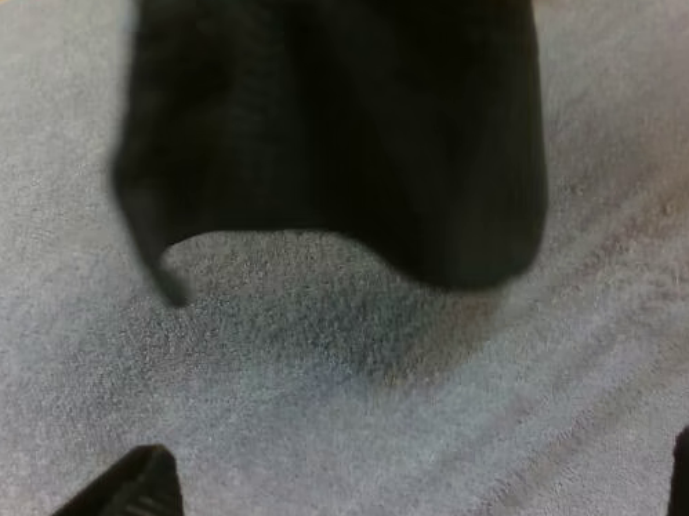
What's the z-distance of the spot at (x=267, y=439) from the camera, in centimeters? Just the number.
40.3
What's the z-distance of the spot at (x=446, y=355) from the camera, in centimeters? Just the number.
43.2
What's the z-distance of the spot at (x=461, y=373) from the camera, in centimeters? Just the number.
42.5
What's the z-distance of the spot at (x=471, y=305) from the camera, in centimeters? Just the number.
45.2
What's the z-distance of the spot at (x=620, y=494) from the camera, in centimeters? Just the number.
38.4
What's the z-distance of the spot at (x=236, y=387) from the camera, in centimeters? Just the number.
42.2
